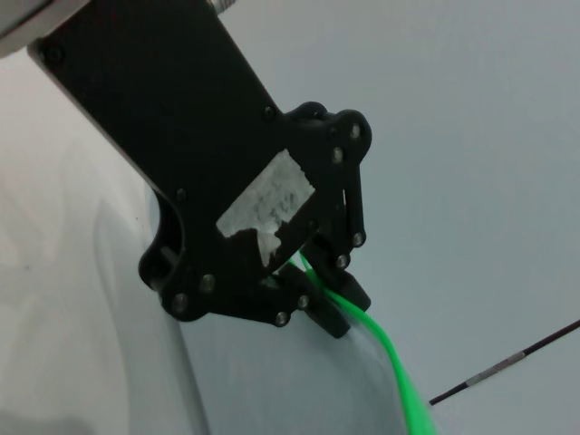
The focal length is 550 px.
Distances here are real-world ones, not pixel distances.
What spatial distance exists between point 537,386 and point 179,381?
0.776 ft

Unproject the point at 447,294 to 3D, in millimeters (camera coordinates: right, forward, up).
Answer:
(111, 403, -55)

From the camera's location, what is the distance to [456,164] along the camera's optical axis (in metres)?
0.401

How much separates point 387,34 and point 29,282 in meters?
0.307

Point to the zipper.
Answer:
(385, 363)

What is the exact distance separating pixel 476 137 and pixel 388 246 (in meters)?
0.104

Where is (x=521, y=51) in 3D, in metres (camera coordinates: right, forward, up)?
(0.153, 0.376, 0.114)

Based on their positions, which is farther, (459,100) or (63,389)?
(459,100)

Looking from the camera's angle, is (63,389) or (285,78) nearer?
(63,389)

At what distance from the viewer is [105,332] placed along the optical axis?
330 mm

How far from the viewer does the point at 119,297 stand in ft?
1.165

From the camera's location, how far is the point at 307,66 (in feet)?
1.547

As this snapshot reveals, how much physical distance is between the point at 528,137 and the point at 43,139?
0.335 meters

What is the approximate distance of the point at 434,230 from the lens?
408mm

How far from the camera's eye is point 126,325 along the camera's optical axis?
0.346 metres

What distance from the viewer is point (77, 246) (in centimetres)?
35.3

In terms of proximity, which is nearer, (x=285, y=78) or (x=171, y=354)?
(x=171, y=354)

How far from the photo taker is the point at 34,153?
0.372 meters
